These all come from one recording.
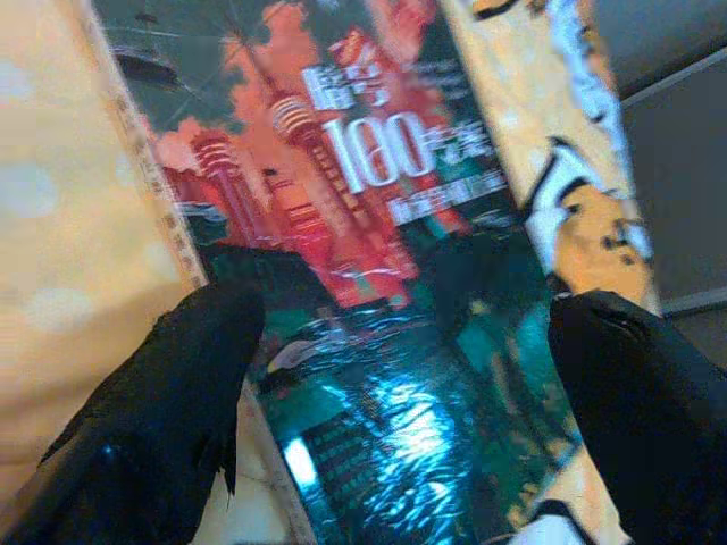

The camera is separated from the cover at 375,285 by 142 millimeters.
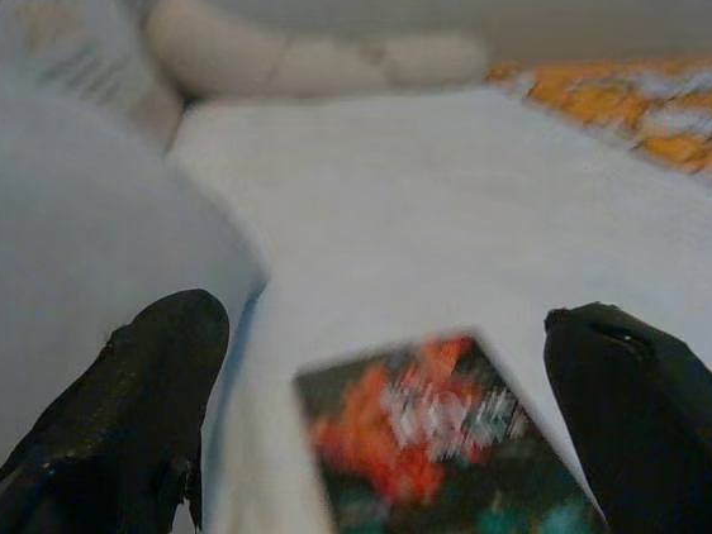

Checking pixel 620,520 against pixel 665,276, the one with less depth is pixel 620,520.
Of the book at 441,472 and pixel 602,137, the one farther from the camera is pixel 602,137.
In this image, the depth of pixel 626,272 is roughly 522 millimeters.
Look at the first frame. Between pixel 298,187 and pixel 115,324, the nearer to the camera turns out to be pixel 115,324.
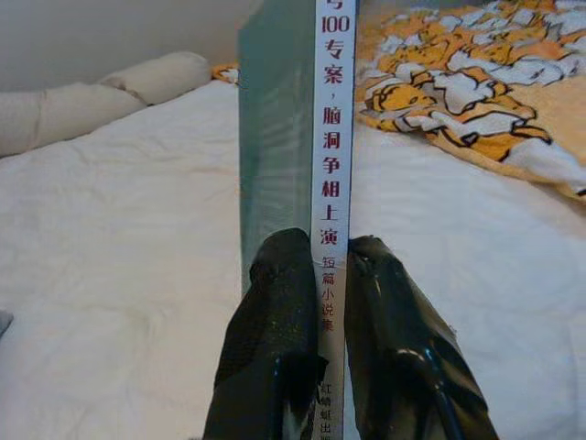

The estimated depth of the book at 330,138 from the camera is 80 millimeters.
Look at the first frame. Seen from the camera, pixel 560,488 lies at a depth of 185 millimeters.
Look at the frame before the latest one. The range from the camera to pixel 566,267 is 528 millimeters.
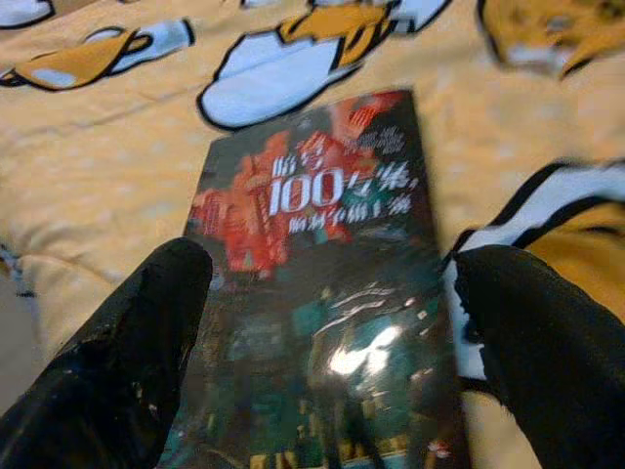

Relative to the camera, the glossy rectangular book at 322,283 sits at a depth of 181 millimeters.
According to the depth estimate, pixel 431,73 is 256 millimeters from the camera.
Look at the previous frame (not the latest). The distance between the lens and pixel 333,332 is 88 millimeters.
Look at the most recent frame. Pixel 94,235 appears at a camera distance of 247 millimeters.
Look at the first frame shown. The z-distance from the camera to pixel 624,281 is 281 millimeters.
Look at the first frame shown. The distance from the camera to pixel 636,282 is 296 millimeters.
